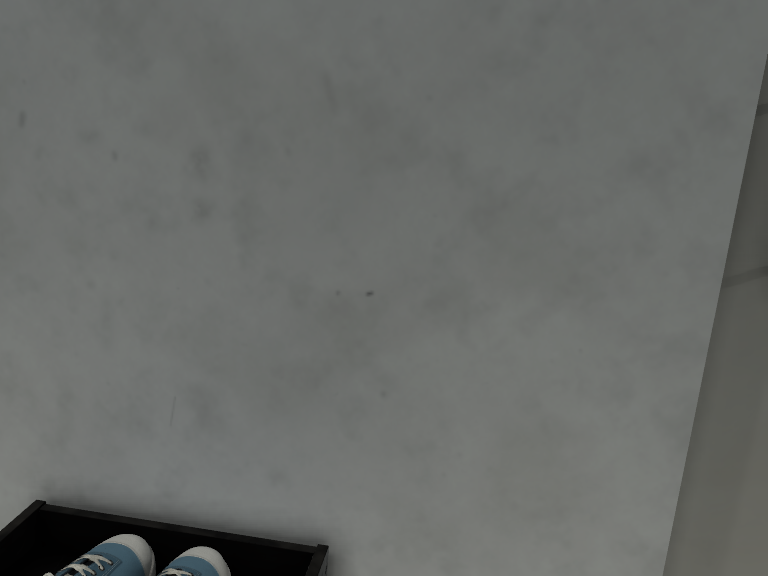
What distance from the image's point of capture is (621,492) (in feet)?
2.917

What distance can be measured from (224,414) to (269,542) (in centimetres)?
17.7

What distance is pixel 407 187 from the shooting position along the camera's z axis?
2.743 feet

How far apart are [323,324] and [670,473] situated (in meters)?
0.452

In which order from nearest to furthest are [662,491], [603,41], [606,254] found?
1. [603,41]
2. [606,254]
3. [662,491]

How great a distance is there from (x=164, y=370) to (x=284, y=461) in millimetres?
194

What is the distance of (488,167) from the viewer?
2.681 feet

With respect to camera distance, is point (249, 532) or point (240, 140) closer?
point (240, 140)

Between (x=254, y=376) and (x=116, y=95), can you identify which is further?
(x=254, y=376)

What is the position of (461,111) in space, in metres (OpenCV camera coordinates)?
(0.085, -0.194, 0.806)

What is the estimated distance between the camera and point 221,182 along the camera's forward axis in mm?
868

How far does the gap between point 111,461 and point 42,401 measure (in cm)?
12.2

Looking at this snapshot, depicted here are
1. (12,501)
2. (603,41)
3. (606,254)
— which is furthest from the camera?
(12,501)

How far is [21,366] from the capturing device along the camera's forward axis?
972 mm

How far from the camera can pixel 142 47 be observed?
84.2 centimetres

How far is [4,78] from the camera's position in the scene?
876mm

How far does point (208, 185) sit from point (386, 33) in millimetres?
272

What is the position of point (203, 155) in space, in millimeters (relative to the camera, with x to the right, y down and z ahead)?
(-213, -156, 863)

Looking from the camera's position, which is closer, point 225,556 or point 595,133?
point 595,133

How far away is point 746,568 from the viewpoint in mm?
971

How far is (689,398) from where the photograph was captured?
0.848 m

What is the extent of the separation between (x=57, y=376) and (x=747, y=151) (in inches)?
34.56

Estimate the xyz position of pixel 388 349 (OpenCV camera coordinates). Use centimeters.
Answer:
(0.5, 7.5, 88.8)
